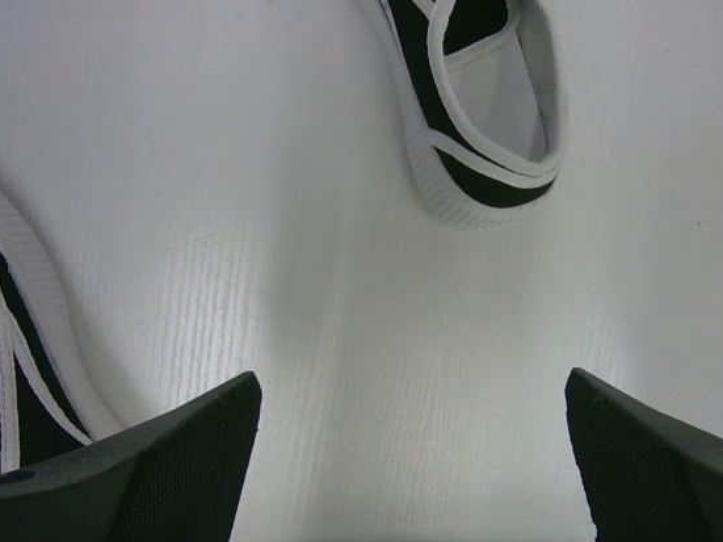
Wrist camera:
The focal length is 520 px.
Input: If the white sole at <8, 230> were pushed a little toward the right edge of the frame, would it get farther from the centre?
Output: no
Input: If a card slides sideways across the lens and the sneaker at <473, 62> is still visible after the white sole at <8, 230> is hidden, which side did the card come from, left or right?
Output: left
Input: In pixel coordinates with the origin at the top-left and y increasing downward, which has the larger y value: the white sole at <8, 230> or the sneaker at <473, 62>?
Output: the white sole
